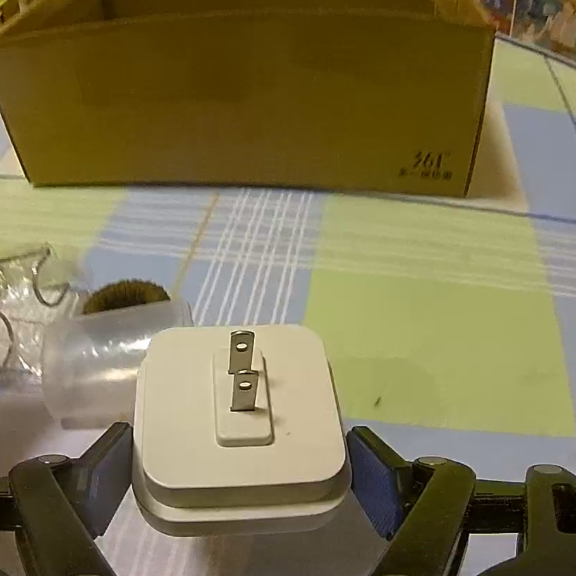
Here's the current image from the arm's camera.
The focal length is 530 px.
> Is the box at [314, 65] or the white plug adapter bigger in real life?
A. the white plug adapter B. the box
B
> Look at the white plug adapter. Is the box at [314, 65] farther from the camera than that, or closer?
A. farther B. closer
A
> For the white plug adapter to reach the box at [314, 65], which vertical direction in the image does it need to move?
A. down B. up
B
